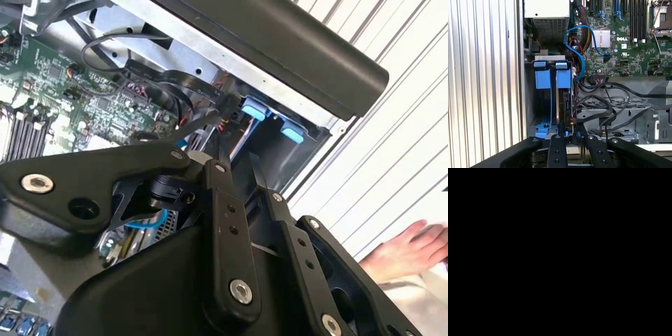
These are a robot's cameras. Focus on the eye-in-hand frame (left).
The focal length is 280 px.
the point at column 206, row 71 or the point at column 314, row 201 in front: the point at column 206, row 71
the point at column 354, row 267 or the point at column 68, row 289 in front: the point at column 68, row 289
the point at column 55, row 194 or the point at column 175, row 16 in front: the point at column 55, row 194
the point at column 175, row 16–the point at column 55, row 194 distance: 12.1 cm
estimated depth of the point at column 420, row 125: 34.9 cm
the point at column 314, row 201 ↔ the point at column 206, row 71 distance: 26.9 cm
